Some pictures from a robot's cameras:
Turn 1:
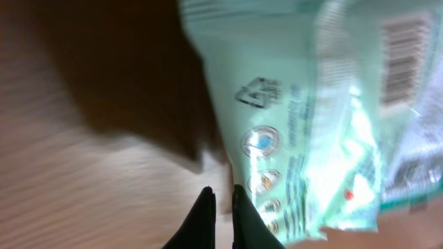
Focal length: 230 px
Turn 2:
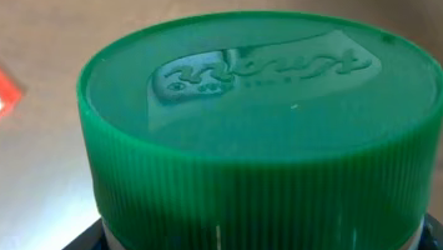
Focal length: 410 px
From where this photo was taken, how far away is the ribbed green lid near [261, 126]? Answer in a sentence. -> The range from the camera to the ribbed green lid near [261, 126] is 0.064 m.
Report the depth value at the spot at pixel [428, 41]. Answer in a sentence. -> The camera sees the spot at pixel [428, 41] at a depth of 0.343 m.
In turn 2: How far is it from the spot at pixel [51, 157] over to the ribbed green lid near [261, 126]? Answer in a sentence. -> Going straight from the spot at pixel [51, 157] to the ribbed green lid near [261, 126] covers 0.308 m.
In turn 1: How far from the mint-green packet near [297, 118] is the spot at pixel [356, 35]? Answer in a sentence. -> A string stretched from the spot at pixel [356, 35] to the mint-green packet near [297, 118] would measure 0.035 m.
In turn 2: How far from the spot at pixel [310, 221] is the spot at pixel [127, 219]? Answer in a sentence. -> A string stretched from the spot at pixel [127, 219] to the spot at pixel [310, 221] would measure 0.030 m.
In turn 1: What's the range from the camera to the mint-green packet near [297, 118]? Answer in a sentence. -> The camera's distance to the mint-green packet near [297, 118] comes out to 0.090 m.
